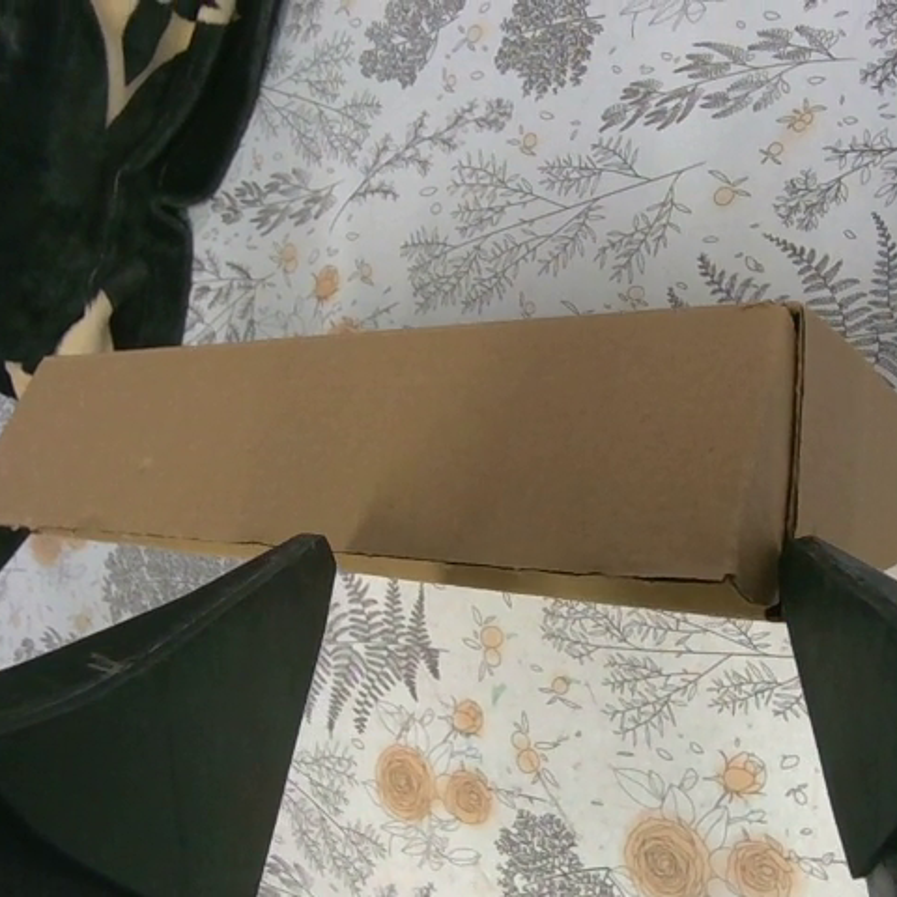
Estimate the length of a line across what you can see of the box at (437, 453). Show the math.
True size ≈ 5.6 cm
Edges: (425, 580), (450, 327)
Size in pixels = √((450 − 425)² + (580 − 327)²) = 254 px
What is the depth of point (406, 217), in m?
0.43
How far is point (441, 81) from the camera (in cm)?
42.5
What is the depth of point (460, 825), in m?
0.41
